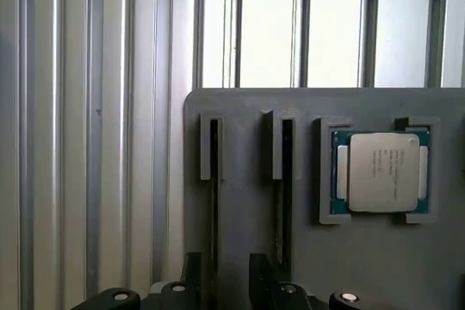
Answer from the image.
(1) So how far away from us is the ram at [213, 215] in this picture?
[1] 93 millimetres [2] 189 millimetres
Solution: 2
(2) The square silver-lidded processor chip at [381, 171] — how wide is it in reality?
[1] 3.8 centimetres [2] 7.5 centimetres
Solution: 1
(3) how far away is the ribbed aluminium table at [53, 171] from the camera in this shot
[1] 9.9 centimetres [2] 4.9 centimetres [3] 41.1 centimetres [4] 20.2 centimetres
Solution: 4
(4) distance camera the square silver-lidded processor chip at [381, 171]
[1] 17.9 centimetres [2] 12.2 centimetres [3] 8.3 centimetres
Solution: 1
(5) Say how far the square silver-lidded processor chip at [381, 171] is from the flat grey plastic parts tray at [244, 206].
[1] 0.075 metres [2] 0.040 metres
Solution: 1
